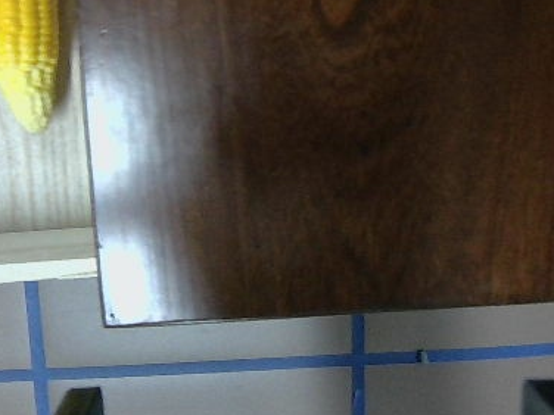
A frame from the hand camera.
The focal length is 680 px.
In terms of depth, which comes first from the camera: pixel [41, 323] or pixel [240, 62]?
Pixel [240, 62]
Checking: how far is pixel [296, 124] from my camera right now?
11 inches
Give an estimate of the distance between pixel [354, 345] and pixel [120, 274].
11 inches
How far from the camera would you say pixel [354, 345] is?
21 inches
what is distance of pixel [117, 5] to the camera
10 inches
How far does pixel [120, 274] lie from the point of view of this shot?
11 inches
